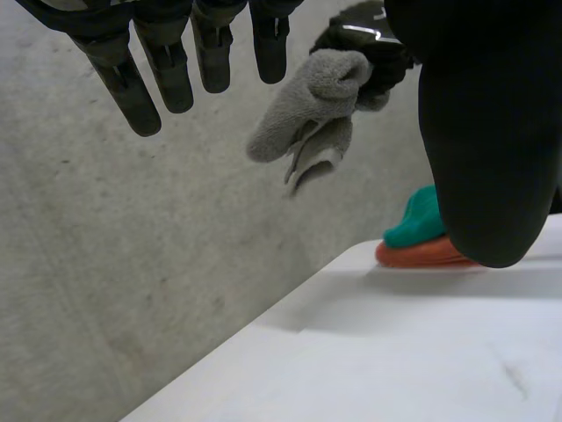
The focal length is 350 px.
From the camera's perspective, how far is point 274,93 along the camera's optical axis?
876 millimetres

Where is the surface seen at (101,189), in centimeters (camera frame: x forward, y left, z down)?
(60.2, 31.7, -4.3)

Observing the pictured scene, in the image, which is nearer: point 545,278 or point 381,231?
point 545,278

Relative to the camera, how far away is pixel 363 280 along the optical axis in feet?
2.22

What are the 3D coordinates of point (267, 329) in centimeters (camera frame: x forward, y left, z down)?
(66.0, 2.8, 22.1)

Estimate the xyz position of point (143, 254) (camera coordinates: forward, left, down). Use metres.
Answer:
(0.628, 0.252, 0.074)

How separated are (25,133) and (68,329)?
12.64 inches

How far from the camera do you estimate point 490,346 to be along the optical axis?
0.36 metres

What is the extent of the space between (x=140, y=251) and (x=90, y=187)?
5.51 inches

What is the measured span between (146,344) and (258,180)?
41.2 centimetres

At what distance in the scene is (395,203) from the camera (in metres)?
1.12

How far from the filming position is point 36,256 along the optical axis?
20.91 inches

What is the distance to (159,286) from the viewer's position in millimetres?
635

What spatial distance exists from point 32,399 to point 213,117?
590mm

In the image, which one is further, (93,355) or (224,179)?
(224,179)

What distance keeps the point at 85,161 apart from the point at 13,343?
30.0cm

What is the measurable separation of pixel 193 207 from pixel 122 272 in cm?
18.1

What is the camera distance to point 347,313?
575 millimetres

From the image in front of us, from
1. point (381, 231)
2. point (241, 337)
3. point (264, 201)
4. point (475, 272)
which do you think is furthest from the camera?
point (381, 231)

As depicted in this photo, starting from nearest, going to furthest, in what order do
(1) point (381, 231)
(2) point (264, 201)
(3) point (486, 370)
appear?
1. (3) point (486, 370)
2. (2) point (264, 201)
3. (1) point (381, 231)

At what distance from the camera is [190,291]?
669 millimetres

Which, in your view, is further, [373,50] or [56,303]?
[56,303]

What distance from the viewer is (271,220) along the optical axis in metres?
0.81
